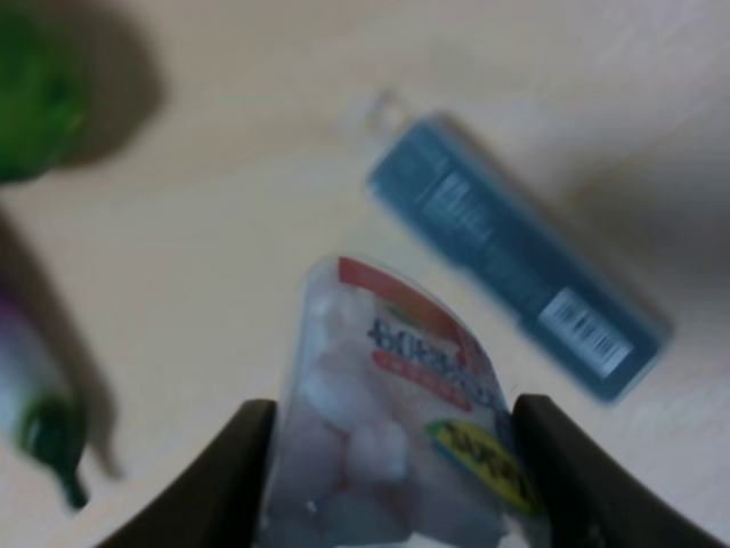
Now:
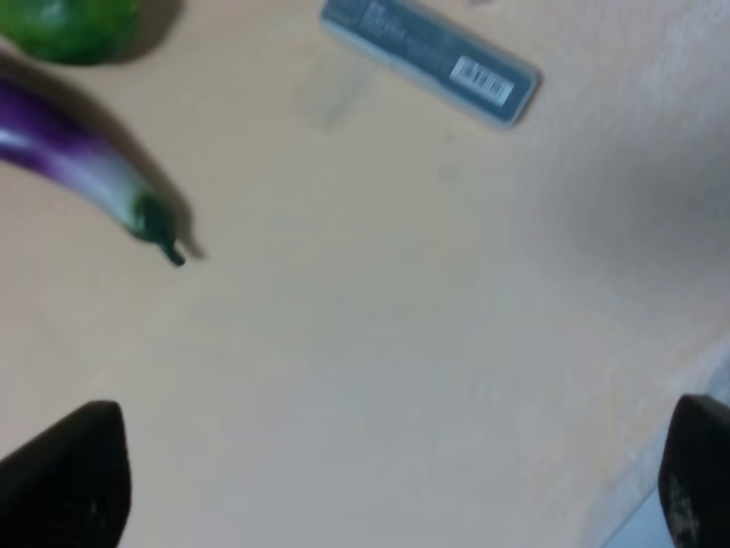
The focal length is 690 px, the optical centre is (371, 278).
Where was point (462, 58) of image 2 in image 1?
[565, 292]
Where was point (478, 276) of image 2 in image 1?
out of view
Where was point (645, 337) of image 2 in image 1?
out of view
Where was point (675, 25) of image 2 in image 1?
out of view
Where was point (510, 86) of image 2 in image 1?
[627, 348]
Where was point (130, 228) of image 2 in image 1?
[15, 440]
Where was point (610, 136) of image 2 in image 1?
out of view
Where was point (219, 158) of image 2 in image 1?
[171, 340]
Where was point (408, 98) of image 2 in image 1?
[466, 319]
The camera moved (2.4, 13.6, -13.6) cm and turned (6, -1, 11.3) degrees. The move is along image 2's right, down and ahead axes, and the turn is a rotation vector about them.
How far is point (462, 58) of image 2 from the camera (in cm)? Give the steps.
Match in image 1: (565, 292)
Lens distortion: small
Without the rotation = (565, 292) rotated by (-6, 1, -11.3) degrees = (585, 324)
Shift in y = 324 − 58 = 266 px
Pixels from centre = 324 − 278 = 46 px
Depth = (focal length × move down − pixels from centre × move ahead) / shift = (690 × 13.6 − 46 × (-13.6)) / 266 = (9384 − (-625.6)) / 266 = 10009.6 / 266 = 37.6 cm
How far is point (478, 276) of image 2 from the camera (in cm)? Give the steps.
Match in image 1: out of view, so can't triangulate
Depth by eye ≈ 39.9 cm
